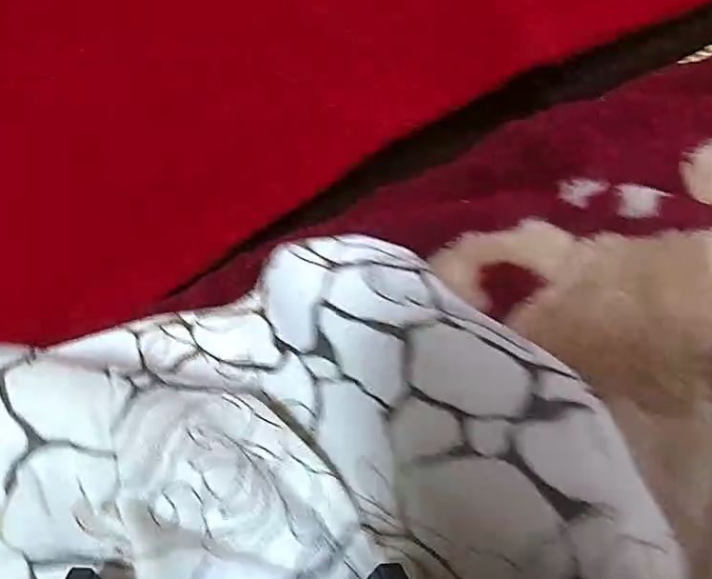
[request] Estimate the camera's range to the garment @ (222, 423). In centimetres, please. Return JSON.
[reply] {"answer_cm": 11.9}
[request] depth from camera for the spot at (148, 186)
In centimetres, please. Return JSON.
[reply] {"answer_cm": 24.9}
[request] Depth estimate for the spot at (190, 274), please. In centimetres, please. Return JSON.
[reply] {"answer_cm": 25.4}
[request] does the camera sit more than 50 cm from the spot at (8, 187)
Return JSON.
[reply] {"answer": false}
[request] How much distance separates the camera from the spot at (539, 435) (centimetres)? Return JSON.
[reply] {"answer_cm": 10.4}
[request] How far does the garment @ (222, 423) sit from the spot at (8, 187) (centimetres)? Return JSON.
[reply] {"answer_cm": 22.3}
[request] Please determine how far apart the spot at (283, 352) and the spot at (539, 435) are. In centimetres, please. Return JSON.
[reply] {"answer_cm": 6.1}
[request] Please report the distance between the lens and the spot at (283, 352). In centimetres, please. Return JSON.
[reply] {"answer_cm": 13.4}
